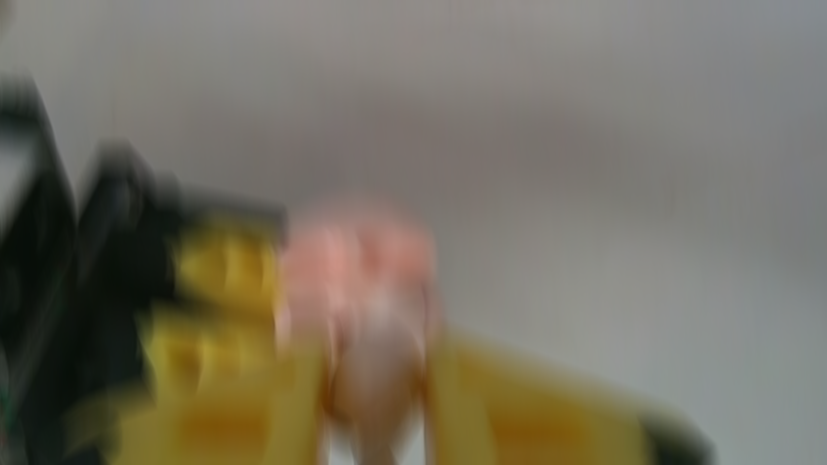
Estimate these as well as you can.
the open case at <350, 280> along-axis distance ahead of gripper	6cm
